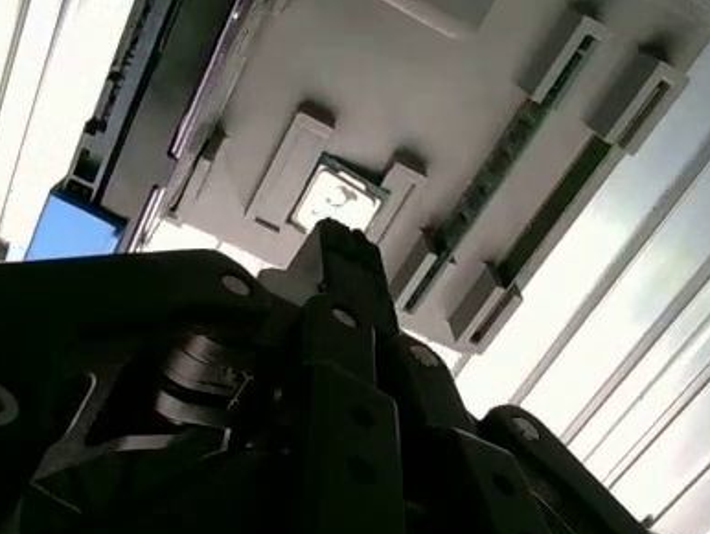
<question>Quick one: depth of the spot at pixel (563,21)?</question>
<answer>30.9 cm</answer>
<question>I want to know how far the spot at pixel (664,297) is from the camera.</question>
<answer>37.8 cm</answer>
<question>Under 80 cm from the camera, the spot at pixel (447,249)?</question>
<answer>yes</answer>
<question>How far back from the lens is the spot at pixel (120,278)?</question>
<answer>10.0 cm</answer>
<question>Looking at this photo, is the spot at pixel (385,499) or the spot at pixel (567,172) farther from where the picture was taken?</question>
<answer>the spot at pixel (567,172)</answer>
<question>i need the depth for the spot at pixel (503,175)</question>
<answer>31.3 cm</answer>
